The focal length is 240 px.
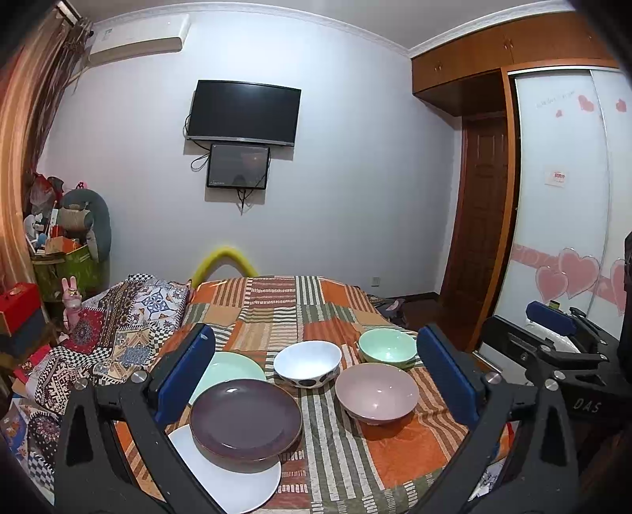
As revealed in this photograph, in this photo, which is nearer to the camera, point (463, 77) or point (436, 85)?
point (463, 77)

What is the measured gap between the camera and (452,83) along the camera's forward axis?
1318mm

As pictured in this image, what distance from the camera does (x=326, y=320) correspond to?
0.753 m

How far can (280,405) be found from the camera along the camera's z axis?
14.72 inches

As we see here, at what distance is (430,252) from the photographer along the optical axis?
2.308 metres

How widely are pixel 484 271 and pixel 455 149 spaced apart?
1295mm

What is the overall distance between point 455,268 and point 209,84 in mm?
2645

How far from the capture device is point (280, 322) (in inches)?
29.81

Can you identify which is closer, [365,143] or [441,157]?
[365,143]

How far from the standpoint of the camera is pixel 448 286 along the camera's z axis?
7.372 feet

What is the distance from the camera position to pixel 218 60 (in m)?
1.197

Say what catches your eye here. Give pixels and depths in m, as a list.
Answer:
- bedspread (403,455): 0.271 m

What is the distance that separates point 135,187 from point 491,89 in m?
2.681

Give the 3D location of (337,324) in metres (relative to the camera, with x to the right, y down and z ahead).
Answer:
(0.062, 0.203, 0.696)

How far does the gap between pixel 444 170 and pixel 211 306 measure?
7.767ft

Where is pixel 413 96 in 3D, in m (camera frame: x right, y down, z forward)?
(0.900, -1.487, 1.780)

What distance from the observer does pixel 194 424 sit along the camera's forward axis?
11.38 inches
